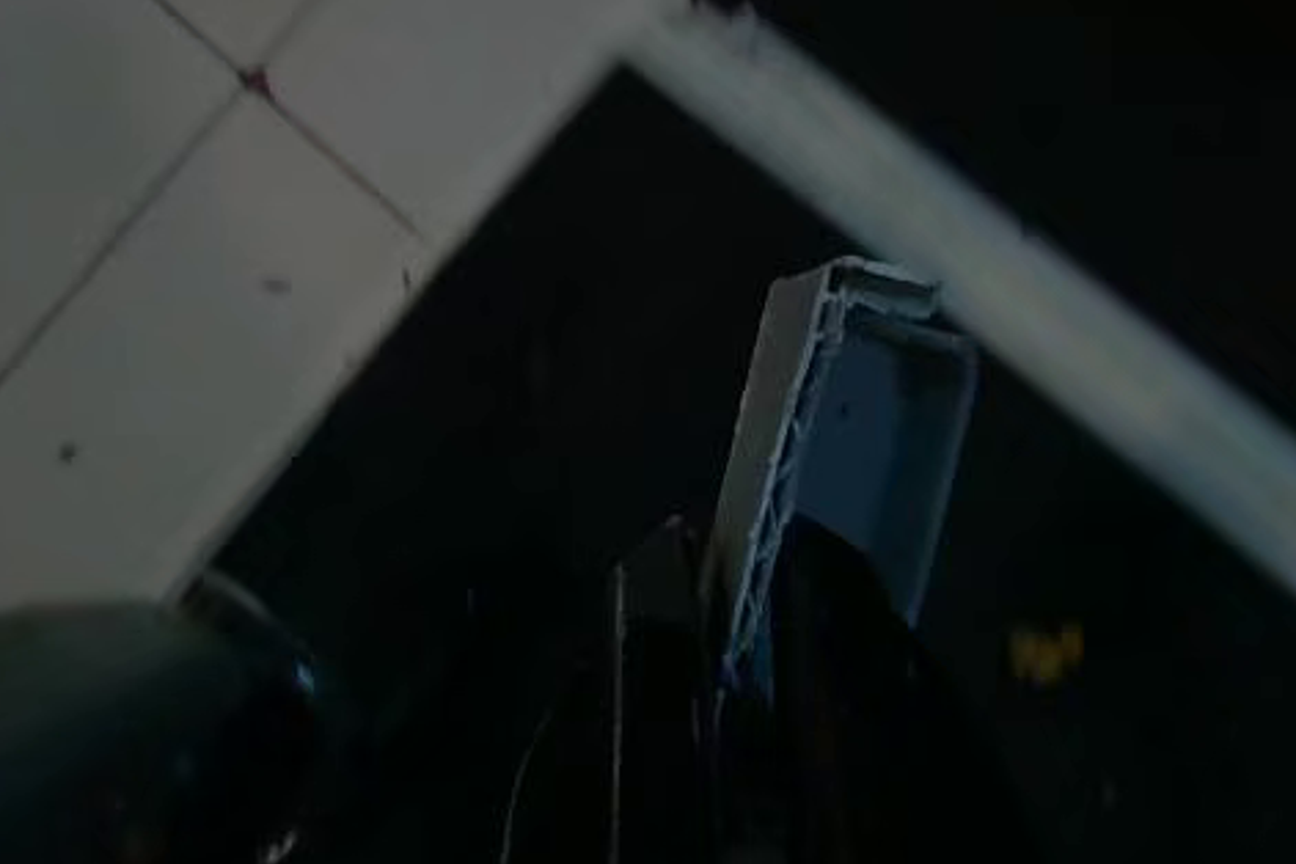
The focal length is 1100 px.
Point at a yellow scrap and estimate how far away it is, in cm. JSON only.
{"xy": [1035, 653], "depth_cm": 64.4}
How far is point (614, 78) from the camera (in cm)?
70.8
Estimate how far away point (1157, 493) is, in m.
0.638
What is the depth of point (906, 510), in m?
0.117
